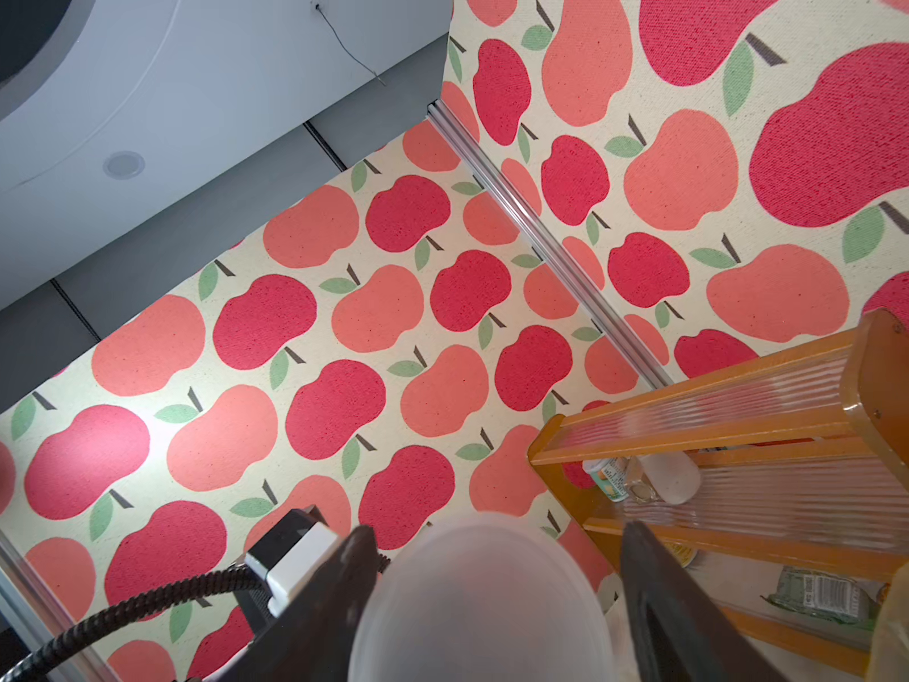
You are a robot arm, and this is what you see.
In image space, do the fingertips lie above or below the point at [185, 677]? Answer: In the frame, the fingertips are above the point at [185, 677].
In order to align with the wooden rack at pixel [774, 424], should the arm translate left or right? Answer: Going by the photo, right.
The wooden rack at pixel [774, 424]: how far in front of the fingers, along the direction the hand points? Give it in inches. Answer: 6.7 inches more.
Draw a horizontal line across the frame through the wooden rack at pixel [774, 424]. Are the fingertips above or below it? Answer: The fingertips appear below the wooden rack at pixel [774, 424] in the frame.
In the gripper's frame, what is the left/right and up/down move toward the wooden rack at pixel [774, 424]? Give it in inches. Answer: Go 8.4 inches to the right and 4.1 inches down.
